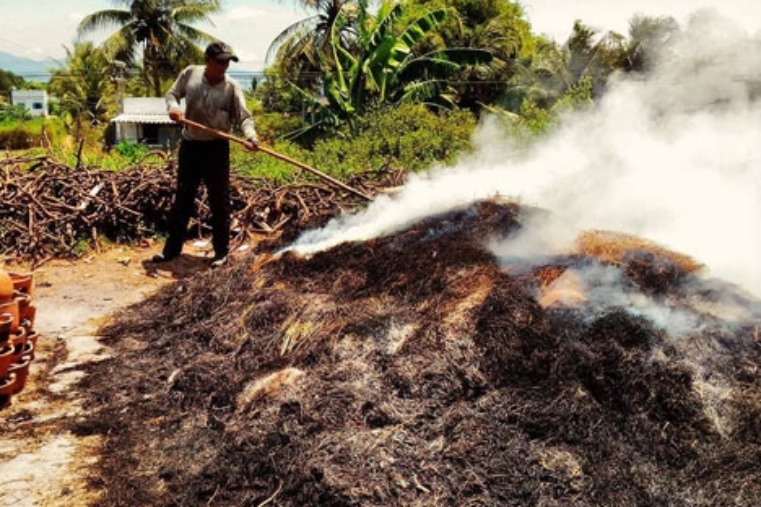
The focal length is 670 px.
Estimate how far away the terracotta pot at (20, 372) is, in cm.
475.8
